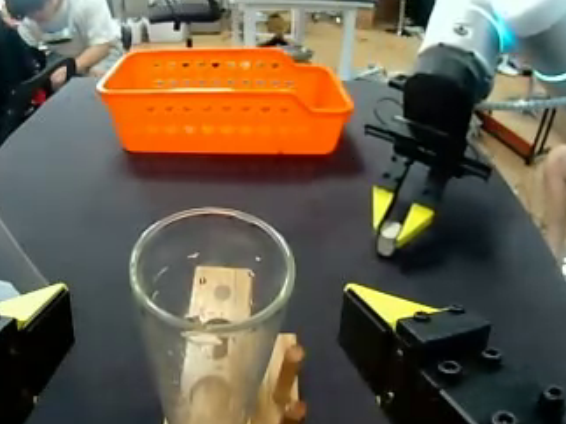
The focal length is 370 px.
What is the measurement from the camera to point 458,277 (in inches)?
12.61

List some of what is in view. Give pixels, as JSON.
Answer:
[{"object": "test tube", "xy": [212, 391]}]

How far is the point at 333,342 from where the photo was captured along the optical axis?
26.7 centimetres

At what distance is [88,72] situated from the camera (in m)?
1.341

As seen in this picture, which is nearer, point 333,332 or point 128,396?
point 128,396

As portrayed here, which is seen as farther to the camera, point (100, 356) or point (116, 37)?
point (116, 37)

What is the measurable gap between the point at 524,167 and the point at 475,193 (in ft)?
6.576

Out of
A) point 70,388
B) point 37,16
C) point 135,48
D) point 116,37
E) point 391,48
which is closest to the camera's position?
point 70,388

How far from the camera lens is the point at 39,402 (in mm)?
193

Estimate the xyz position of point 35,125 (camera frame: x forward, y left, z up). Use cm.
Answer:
(46.1, 37.0, 12.4)

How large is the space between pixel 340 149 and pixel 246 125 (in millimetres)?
132

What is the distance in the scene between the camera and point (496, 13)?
1.122 ft

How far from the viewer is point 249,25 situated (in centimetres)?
160.9

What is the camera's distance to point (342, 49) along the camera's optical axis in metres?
1.817

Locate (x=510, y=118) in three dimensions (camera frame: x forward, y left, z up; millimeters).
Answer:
(2530, -1875, 644)

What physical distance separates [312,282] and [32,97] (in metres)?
1.109

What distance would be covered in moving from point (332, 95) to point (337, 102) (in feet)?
0.104

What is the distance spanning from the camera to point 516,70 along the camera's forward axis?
11.585ft
